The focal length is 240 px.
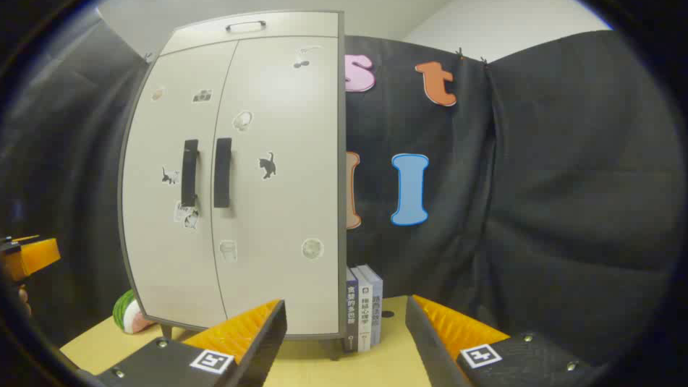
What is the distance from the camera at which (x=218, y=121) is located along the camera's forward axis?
411 millimetres

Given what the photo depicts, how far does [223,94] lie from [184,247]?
1.248ft

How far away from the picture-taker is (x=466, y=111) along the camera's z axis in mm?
926

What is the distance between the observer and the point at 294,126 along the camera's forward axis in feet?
1.436

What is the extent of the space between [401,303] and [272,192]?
2.475 ft

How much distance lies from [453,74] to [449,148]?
45.8 centimetres

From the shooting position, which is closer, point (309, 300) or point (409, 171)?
point (309, 300)

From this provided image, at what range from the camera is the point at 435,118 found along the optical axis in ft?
3.025

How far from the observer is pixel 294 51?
17.49 inches

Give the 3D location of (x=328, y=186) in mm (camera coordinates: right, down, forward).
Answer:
(-31, -16, 445)

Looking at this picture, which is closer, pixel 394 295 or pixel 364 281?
pixel 364 281

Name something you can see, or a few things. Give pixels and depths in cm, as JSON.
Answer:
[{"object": "handles", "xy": [222, 172], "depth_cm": 38.2}]

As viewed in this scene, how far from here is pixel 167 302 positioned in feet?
1.223

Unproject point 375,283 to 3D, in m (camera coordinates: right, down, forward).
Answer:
(0.081, 0.256, 0.540)

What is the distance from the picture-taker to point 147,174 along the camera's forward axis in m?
0.377

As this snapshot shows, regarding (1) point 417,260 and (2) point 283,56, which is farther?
(1) point 417,260

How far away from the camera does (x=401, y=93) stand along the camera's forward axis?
89.3 cm

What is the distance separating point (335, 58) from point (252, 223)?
0.451m
